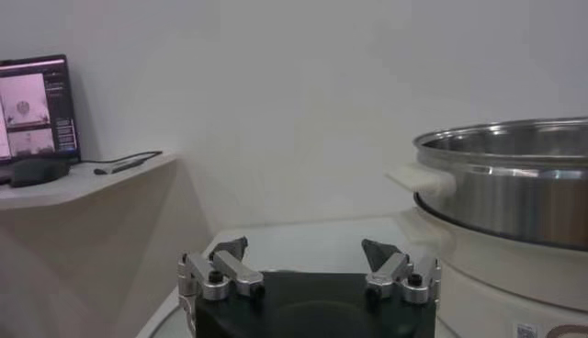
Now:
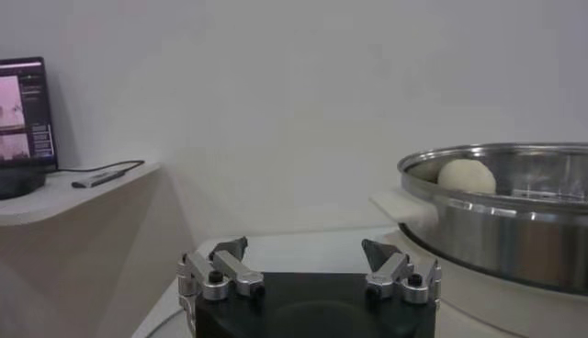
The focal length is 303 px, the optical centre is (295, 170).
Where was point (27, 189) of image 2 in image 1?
[51, 177]
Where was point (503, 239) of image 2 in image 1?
[525, 200]
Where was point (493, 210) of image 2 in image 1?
[515, 172]
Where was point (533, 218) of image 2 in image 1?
[557, 176]
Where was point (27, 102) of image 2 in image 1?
[51, 98]
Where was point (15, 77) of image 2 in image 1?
[40, 75]
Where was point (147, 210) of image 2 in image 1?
[165, 201]
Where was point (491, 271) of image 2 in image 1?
[513, 235]
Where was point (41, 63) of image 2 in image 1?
[64, 61]
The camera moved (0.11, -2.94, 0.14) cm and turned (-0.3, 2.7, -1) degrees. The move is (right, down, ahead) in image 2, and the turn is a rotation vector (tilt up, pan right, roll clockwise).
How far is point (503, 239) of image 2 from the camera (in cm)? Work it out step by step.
Same point in image 1: (525, 200)
Lens distortion: small
Corrected for the turn = (525, 200) rotated by (0.3, -2.7, 1) degrees = (503, 201)
Parallax in y = 201 − 239 = -38 px
Pixels from centre = 201 − 170 = 31 px
Depth = (focal length × move down − pixels from centre × move ahead) / parallax = (303 × (-2.94) − 31 × 0.14) / (-38) = (-890.82 − 4.34) / (-38) = -895.16 / (-38) = 23.6 cm
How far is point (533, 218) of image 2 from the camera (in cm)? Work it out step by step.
Same point in image 1: (557, 176)
Lens distortion: small
Corrected for the turn = (557, 176) rotated by (0.3, -2.7, 1) degrees = (533, 178)
Parallax in y = 178 − 218 = -40 px
Pixels from centre = 178 − 170 = 8 px
Depth = (focal length × move down − pixels from centre × move ahead) / parallax = (303 × (-2.94) − 8 × 0.14) / (-40) = (-890.82 − 1.12) / (-40) = -891.94 / (-40) = 22.3 cm
